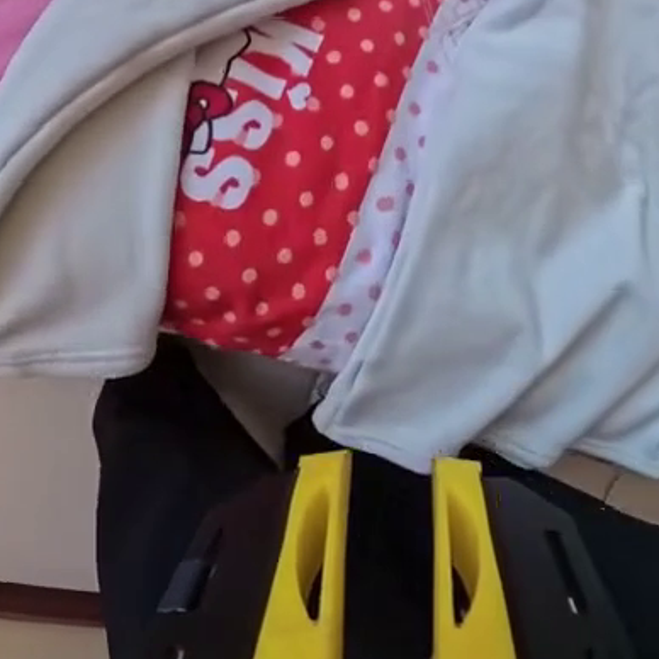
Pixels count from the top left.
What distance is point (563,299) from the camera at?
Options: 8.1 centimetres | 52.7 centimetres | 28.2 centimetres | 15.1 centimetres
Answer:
28.2 centimetres
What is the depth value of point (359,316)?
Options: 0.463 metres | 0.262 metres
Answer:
0.262 metres
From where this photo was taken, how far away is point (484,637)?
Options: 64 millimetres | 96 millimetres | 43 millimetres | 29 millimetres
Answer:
64 millimetres
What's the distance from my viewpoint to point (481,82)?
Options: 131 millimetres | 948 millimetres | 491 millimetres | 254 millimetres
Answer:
254 millimetres
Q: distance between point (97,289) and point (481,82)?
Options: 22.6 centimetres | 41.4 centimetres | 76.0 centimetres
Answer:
22.6 centimetres
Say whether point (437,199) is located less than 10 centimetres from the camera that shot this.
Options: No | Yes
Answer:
No
